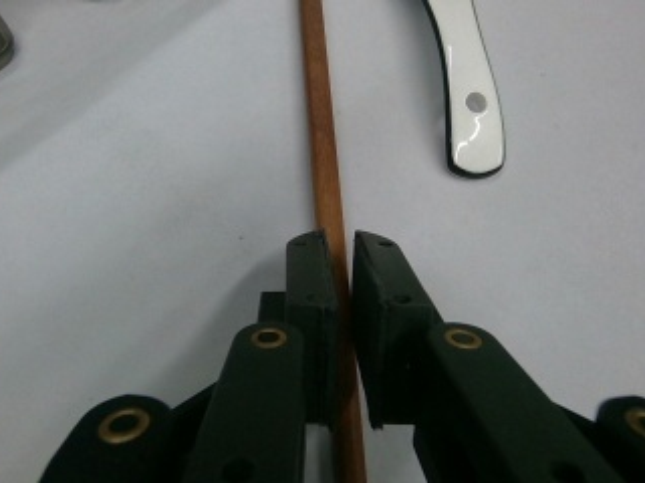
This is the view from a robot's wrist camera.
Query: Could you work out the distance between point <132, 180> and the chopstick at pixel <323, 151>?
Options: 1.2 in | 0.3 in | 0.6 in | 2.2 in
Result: 2.2 in
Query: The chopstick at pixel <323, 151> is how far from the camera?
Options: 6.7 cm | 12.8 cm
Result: 12.8 cm
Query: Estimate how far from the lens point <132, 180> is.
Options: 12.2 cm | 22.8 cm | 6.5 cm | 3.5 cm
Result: 12.2 cm
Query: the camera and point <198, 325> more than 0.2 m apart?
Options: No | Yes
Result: No
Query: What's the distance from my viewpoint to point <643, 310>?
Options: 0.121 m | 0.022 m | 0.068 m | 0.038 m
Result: 0.121 m
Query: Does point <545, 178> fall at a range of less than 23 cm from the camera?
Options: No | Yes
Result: Yes
